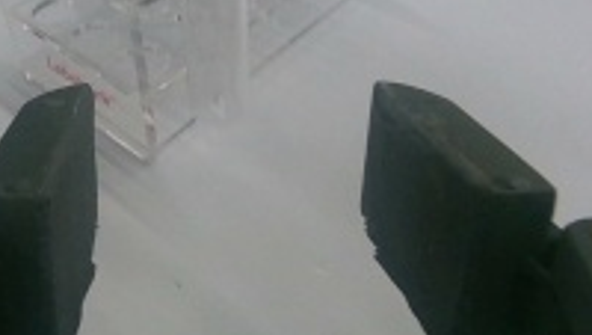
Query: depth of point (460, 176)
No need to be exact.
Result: 8 centimeters or so.
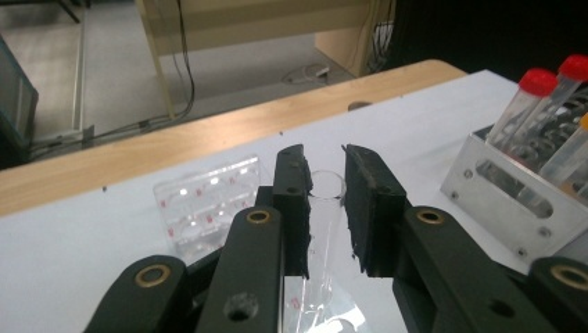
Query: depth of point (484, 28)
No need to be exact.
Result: 105 centimeters or so.
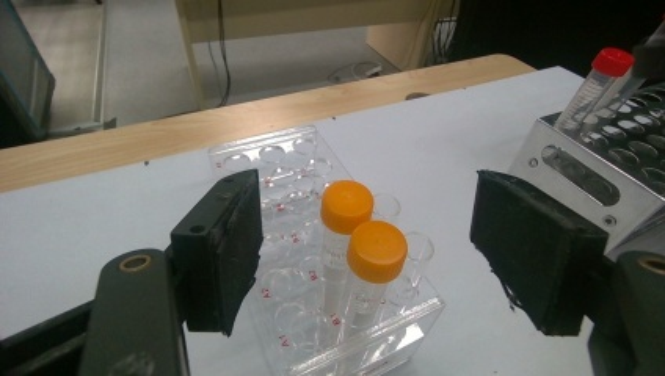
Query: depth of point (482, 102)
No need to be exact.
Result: 44 centimeters or so.
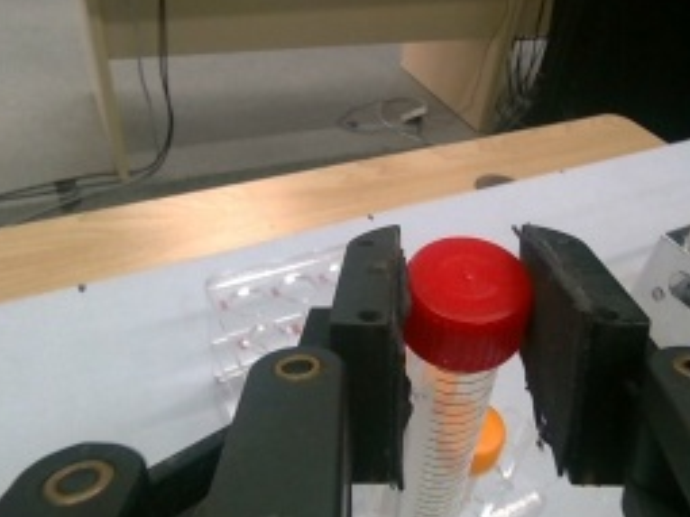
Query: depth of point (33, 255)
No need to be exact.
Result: 42 centimeters or so.
